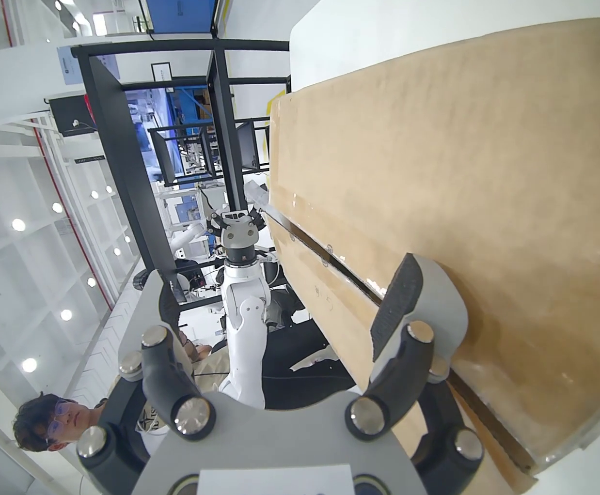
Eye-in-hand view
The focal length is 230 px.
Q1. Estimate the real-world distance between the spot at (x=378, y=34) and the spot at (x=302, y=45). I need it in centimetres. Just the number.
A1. 25.0

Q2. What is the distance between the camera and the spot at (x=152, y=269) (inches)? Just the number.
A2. 27.6

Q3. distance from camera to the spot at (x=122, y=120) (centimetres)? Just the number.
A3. 69.0

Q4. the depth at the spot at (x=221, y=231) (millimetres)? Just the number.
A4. 437

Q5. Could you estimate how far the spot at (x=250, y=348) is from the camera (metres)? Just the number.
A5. 0.500

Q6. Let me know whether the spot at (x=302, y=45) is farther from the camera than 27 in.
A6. no

